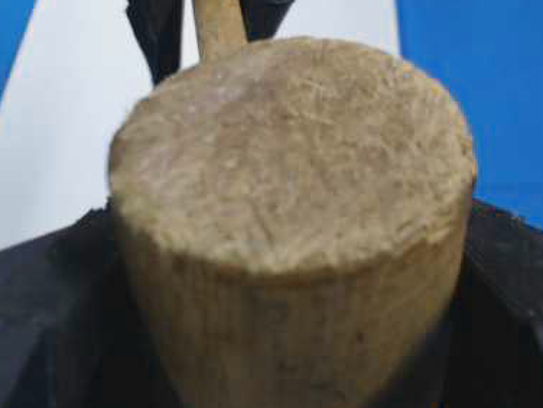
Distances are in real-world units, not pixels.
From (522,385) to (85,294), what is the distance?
0.052 meters

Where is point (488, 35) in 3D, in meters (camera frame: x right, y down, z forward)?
(0.120, -0.093, 0.500)

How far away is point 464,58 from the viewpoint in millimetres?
489

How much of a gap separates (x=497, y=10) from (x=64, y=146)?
0.250 metres

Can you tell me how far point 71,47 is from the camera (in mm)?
533

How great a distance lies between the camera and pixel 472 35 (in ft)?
1.645

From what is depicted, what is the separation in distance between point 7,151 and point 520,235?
0.395m

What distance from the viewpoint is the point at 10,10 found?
571 mm

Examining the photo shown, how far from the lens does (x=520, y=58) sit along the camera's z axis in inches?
19.05

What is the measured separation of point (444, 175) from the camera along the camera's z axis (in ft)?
0.305

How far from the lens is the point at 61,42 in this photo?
0.537m

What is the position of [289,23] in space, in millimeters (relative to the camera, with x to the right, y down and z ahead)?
(10, -103, 522)

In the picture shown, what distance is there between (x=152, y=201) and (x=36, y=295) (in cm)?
2.2

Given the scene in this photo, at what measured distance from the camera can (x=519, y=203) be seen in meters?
0.419

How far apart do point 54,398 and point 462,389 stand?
5.2 centimetres

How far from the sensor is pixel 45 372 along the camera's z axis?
4.02 inches

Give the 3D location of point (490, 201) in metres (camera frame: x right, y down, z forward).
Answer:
(0.101, -0.001, 0.422)

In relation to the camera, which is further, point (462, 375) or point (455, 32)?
point (455, 32)

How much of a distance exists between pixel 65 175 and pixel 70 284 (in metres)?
0.362
